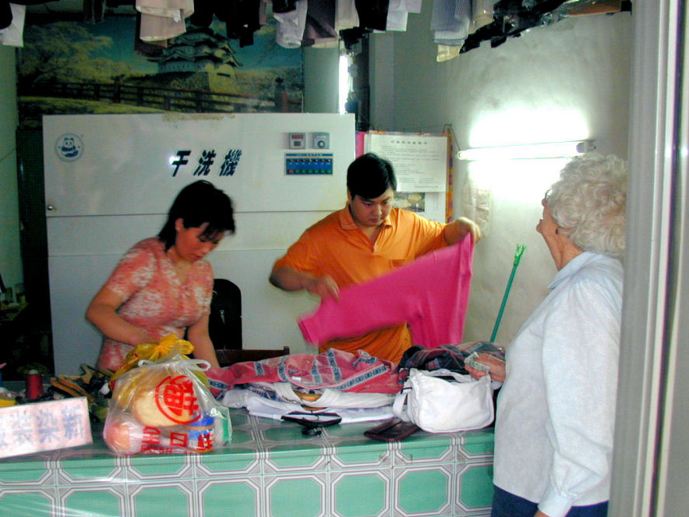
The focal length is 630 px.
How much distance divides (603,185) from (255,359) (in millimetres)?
1957

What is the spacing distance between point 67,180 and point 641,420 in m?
3.84

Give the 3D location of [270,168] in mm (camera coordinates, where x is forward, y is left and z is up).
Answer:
(4234, 497, 609)

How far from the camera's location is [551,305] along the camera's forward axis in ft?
4.79

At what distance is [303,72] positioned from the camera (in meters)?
6.85

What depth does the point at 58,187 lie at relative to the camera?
160 inches

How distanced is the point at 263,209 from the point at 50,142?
144 centimetres

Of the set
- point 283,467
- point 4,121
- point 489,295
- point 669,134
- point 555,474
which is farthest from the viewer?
point 4,121

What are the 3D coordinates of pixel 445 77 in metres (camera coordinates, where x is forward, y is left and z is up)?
(4.62, -0.73, 1.31)

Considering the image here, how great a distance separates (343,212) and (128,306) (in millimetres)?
1154

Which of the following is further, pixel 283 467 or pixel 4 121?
pixel 4 121

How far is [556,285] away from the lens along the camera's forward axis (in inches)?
60.8

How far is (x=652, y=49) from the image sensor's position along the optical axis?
1.05 meters

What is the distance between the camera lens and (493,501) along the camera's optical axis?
1.65m

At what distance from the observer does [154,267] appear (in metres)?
2.42

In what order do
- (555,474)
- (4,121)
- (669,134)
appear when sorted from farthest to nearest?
(4,121), (555,474), (669,134)

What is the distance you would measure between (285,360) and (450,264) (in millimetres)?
852

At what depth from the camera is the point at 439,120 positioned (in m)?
4.75

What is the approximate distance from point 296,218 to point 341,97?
2688 millimetres

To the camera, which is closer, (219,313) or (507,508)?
(507,508)

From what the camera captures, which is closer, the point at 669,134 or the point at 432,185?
the point at 669,134

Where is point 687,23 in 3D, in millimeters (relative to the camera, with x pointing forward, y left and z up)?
(1022, -545, 372)

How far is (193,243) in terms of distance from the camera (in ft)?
8.06
